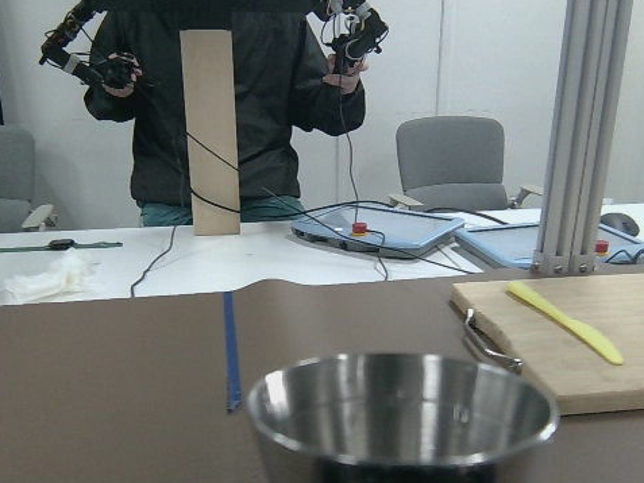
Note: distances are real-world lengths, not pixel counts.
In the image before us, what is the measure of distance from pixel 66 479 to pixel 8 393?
138mm

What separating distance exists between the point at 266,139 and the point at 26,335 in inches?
41.64

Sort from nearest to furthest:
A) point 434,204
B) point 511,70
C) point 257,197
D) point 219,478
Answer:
1. point 219,478
2. point 257,197
3. point 434,204
4. point 511,70

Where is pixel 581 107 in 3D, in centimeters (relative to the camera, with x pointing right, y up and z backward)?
(28.0, 14.5, -68.3)

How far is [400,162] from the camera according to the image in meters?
2.284

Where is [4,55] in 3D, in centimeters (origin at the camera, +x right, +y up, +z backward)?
(-111.2, 65.0, -225.2)

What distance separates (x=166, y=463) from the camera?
0.404 m

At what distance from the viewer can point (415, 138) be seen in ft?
7.412

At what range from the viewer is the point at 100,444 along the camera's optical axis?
42.6cm

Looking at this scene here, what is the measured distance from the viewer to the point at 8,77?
89.47 inches

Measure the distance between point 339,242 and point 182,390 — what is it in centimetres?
71.2

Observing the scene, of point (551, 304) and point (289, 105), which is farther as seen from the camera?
point (289, 105)

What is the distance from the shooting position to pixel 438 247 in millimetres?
1194

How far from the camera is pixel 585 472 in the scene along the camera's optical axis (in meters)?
0.391

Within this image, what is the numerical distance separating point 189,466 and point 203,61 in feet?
3.108

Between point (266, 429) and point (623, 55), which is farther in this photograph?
point (623, 55)

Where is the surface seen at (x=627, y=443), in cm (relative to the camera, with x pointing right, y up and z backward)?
(20.9, -13.8, -42.0)

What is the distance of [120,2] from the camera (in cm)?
115.3

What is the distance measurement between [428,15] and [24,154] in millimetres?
1598

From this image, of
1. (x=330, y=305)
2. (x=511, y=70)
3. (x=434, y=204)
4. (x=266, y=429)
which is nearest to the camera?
(x=266, y=429)

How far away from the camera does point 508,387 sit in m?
0.247

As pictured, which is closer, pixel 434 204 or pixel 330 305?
pixel 330 305

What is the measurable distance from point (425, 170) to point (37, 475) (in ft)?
6.668
